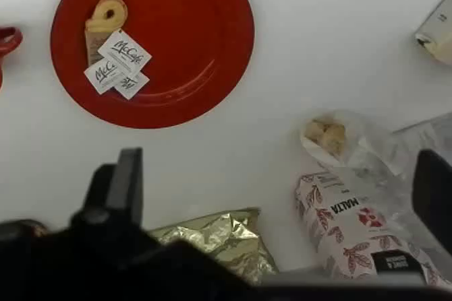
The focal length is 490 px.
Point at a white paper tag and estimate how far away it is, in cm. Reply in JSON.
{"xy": [120, 48], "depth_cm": 61.2}
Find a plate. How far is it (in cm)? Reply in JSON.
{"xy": [189, 23], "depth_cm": 61.7}
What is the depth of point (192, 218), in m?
0.834
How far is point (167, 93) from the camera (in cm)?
66.7
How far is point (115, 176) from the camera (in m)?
0.139
